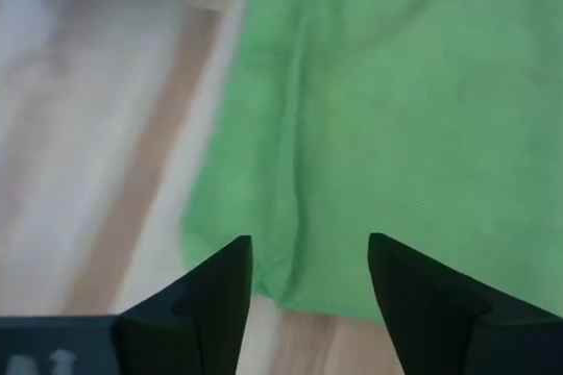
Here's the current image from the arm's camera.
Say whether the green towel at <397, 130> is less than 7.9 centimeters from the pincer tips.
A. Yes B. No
B
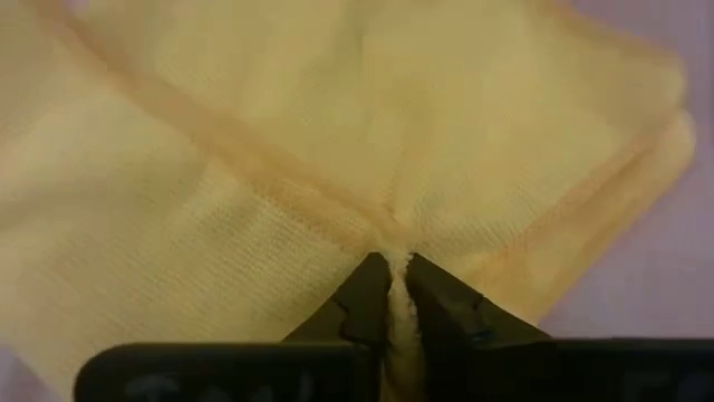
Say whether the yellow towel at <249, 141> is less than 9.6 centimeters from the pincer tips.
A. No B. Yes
B
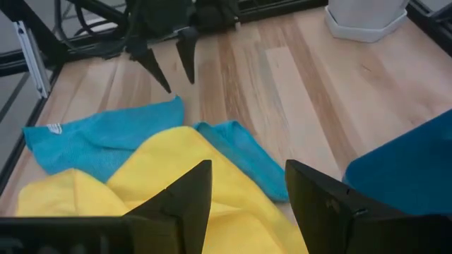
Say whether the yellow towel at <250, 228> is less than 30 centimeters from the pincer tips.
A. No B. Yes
B
